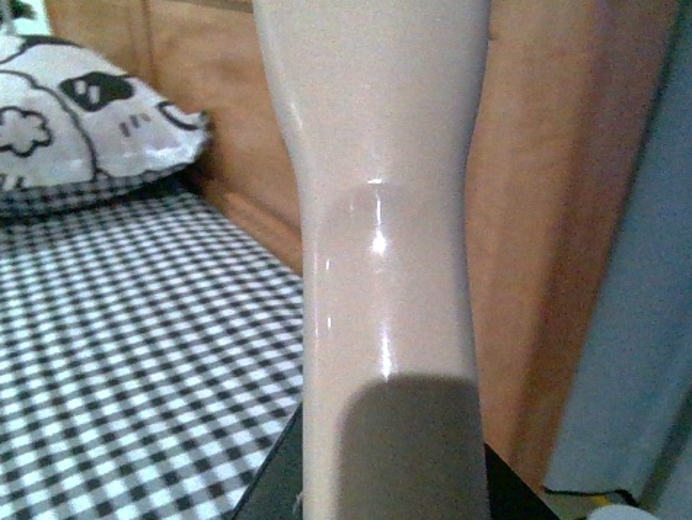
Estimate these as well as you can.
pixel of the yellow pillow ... not in frame
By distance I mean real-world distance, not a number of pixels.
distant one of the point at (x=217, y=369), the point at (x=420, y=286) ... the point at (x=217, y=369)
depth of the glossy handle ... 0.083 m
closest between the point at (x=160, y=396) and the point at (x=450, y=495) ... the point at (x=450, y=495)
